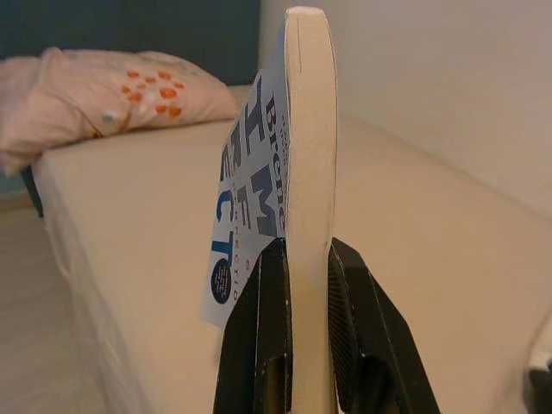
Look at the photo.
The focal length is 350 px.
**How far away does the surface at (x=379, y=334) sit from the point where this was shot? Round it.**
Depth: 7 centimetres.

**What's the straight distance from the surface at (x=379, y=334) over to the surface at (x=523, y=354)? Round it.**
That's roughly 49 centimetres.

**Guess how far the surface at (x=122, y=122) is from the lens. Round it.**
86 centimetres from the camera.

